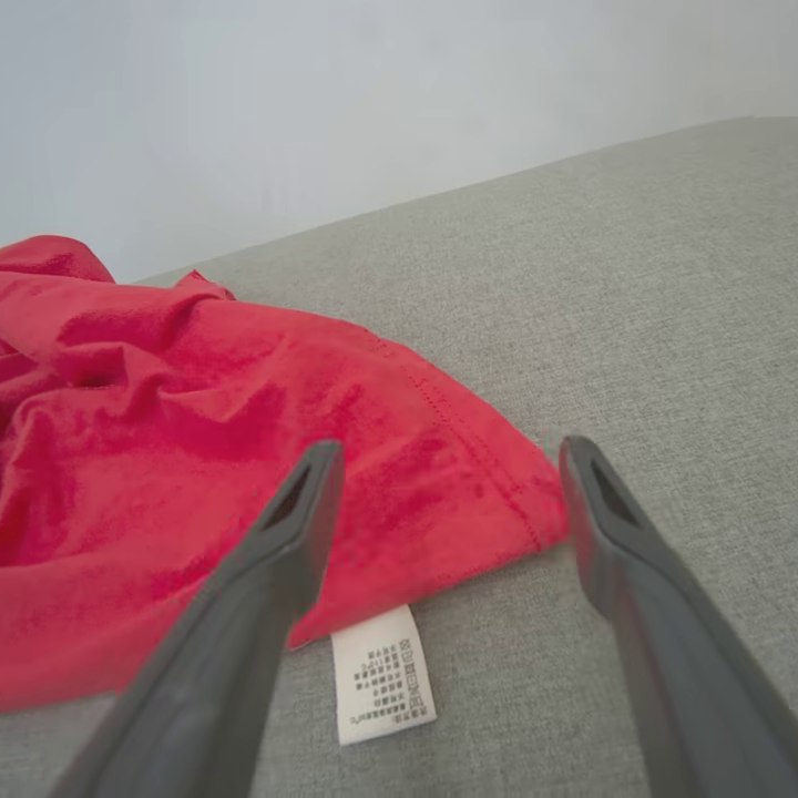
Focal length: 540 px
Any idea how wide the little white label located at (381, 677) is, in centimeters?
2.6
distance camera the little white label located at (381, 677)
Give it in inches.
5.9
